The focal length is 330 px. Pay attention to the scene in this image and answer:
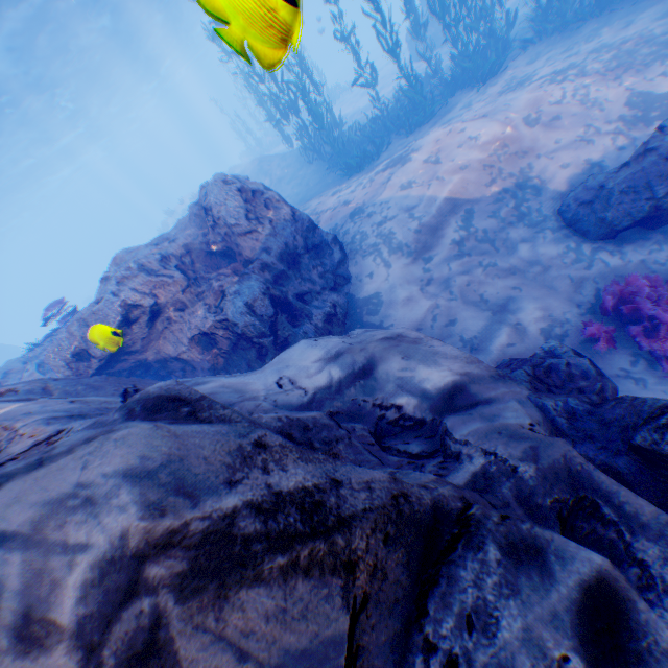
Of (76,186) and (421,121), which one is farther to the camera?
(76,186)

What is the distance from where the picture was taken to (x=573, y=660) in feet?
4.08

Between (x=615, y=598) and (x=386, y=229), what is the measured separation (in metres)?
7.06

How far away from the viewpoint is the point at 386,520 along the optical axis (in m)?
1.51

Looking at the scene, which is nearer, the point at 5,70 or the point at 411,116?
the point at 411,116

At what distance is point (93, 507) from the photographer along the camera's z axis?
1.19m

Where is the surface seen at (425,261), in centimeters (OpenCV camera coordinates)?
(183, -145, 669)

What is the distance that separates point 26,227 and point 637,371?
263 ft

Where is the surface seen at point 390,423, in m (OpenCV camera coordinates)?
(0.60, 0.95, 3.55)

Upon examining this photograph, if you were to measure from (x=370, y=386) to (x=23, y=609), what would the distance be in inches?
120

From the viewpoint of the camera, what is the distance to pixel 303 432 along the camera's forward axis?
105 inches

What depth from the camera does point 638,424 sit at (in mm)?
2664

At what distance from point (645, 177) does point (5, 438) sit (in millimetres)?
8308

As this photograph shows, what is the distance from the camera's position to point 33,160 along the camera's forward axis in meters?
32.9

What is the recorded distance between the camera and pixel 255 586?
3.81 ft

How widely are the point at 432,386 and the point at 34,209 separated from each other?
69411 millimetres

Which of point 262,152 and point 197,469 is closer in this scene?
point 197,469

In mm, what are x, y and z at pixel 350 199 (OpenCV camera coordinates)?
(455, -3771, 9391)

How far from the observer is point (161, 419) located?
1.71 metres

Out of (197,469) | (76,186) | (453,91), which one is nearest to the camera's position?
(197,469)

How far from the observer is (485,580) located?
145 cm

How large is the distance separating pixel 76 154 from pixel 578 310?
57.7m

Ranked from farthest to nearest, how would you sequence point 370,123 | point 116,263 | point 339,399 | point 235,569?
point 370,123 → point 116,263 → point 339,399 → point 235,569
